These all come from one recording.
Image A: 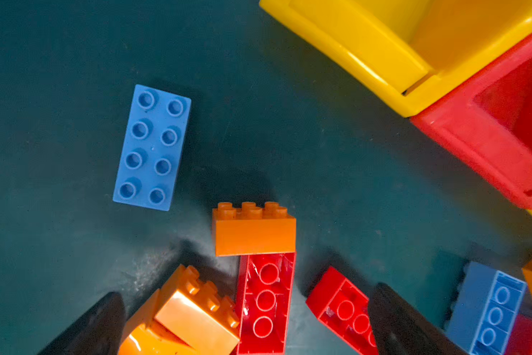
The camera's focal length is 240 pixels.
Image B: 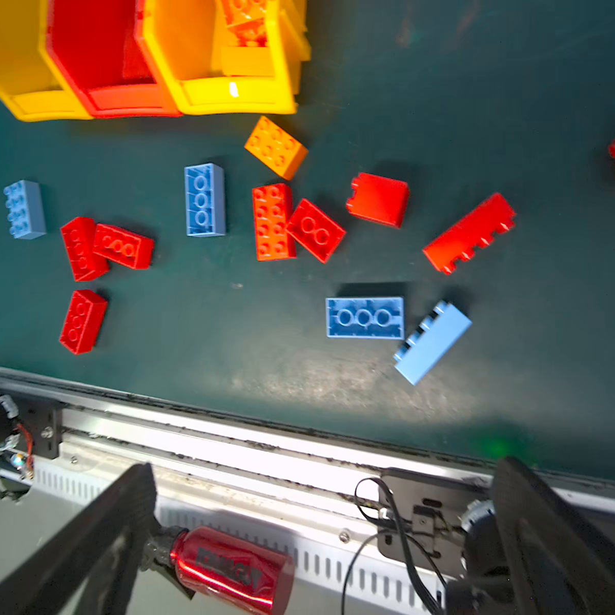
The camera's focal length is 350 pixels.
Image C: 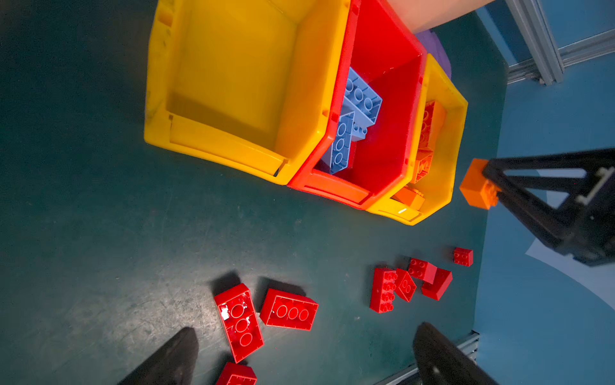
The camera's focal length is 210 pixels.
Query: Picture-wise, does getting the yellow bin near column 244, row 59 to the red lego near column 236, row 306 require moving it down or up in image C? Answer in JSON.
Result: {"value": "down"}
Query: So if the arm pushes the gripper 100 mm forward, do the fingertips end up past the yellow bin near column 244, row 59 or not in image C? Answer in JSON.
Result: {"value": false}
